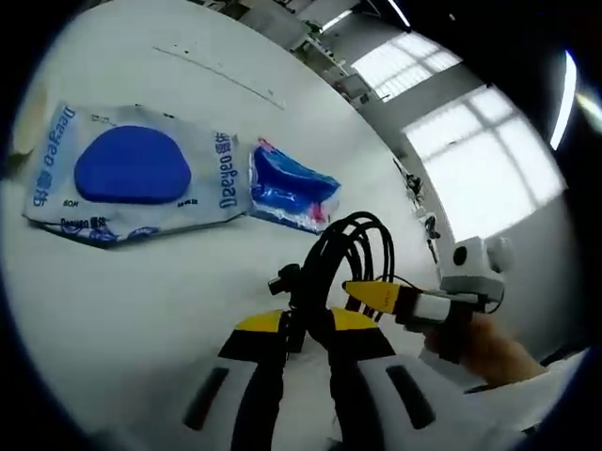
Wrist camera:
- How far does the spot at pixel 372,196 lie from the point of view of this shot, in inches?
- 19.6in
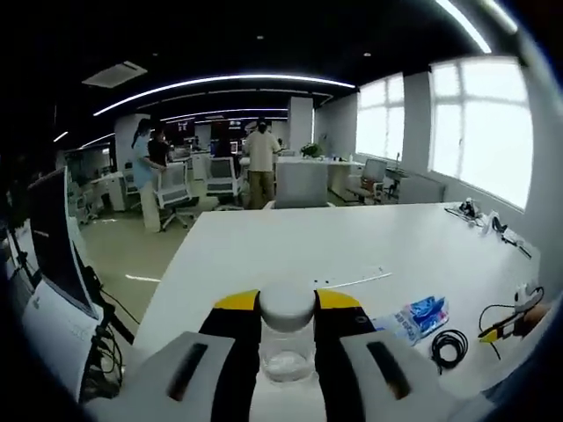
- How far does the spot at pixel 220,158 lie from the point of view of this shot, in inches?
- 91.8in
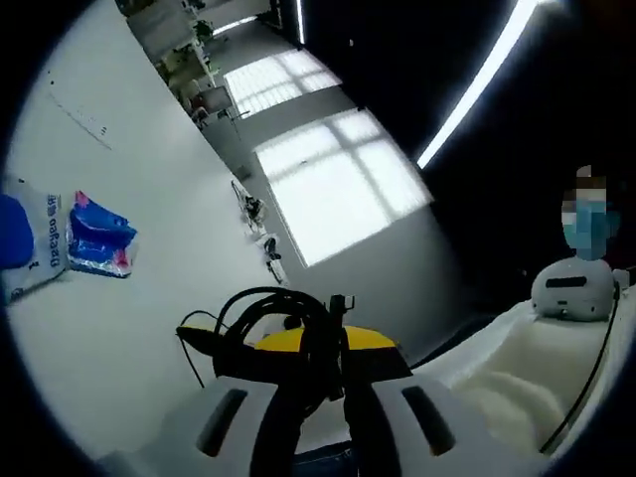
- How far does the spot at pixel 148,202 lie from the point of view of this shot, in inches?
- 12.9in
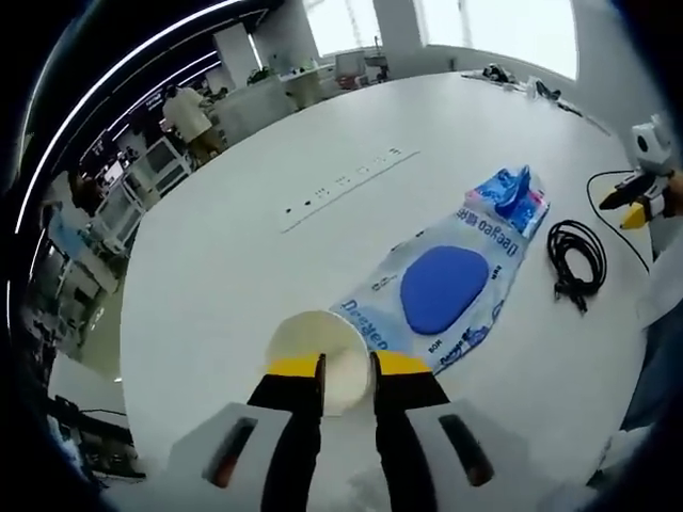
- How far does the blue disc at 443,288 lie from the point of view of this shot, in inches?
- 8.1in
